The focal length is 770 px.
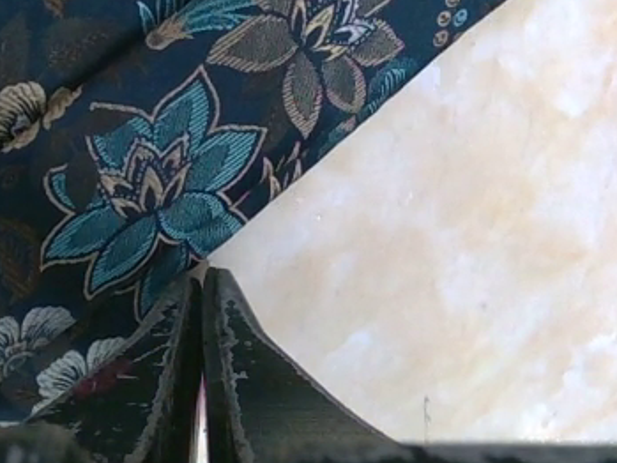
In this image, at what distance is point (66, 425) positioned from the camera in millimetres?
76

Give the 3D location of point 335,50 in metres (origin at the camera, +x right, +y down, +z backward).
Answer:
(0.004, -0.031, -0.130)

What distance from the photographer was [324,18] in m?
0.127

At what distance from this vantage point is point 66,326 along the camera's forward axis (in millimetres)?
131

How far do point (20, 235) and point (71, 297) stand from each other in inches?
0.58

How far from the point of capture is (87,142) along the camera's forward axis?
12.1cm

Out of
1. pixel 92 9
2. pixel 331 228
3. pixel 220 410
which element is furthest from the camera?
pixel 331 228

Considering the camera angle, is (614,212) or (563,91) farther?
(614,212)

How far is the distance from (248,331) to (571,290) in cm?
11.4

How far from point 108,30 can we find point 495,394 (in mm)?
133

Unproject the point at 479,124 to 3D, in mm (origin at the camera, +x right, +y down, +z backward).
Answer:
(36, -23, -168)

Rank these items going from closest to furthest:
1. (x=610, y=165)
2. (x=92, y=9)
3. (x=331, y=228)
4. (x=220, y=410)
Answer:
(x=220, y=410), (x=92, y=9), (x=331, y=228), (x=610, y=165)

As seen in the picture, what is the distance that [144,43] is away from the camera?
12.1cm

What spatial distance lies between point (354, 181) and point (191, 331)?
0.201 feet

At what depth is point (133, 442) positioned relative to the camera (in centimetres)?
7.1

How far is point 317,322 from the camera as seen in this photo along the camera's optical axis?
168 mm

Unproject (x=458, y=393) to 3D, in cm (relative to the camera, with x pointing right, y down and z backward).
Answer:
(3.6, 3.9, -19.4)

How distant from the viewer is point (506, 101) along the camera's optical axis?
6.66 inches

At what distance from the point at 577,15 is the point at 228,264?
0.303 ft

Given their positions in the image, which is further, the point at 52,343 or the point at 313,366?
the point at 313,366

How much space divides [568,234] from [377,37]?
85mm

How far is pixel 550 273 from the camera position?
19.3 cm

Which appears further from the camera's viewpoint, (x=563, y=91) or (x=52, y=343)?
(x=563, y=91)
